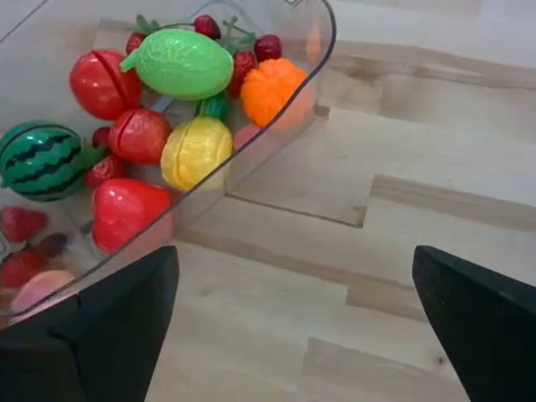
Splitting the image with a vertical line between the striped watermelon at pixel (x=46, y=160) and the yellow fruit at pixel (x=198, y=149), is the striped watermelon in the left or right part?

left

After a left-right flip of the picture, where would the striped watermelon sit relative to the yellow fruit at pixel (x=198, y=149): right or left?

right

